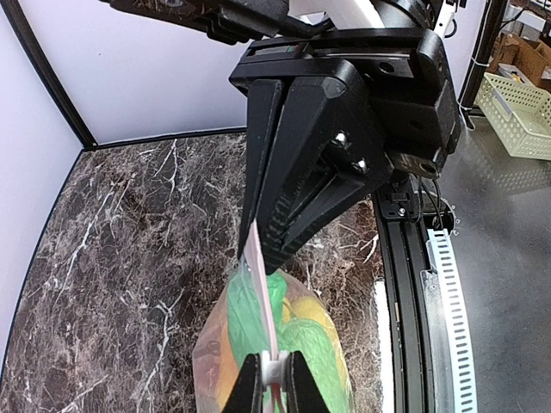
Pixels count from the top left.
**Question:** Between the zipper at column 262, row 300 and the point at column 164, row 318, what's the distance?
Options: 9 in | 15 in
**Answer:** 15 in

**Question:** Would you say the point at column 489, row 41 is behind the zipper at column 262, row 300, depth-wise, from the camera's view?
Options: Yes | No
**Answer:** Yes

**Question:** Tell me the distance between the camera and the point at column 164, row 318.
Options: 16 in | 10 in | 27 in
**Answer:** 16 in

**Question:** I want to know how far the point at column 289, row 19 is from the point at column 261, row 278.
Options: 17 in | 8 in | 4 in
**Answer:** 4 in

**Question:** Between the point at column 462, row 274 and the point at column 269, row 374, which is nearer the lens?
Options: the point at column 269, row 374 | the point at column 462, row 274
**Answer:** the point at column 269, row 374

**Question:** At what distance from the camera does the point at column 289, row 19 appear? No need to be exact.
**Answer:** 4 in

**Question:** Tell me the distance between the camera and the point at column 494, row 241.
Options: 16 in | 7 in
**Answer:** 16 in

